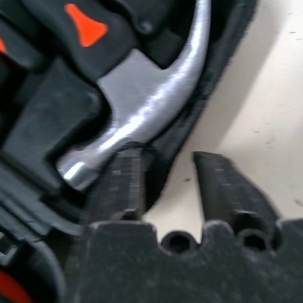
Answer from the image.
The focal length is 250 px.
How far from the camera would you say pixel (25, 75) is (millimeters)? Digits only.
113
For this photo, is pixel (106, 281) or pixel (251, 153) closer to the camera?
pixel (106, 281)
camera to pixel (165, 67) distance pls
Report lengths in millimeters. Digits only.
110
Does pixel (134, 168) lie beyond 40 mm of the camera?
Yes.
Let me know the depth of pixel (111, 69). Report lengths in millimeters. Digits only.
106
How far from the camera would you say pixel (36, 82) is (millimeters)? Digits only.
112
